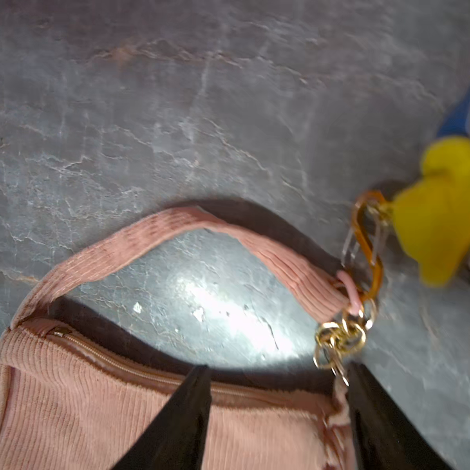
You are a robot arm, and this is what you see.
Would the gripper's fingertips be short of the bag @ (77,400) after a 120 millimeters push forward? No.
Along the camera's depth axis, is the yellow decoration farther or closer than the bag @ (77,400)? closer
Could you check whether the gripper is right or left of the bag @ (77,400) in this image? right
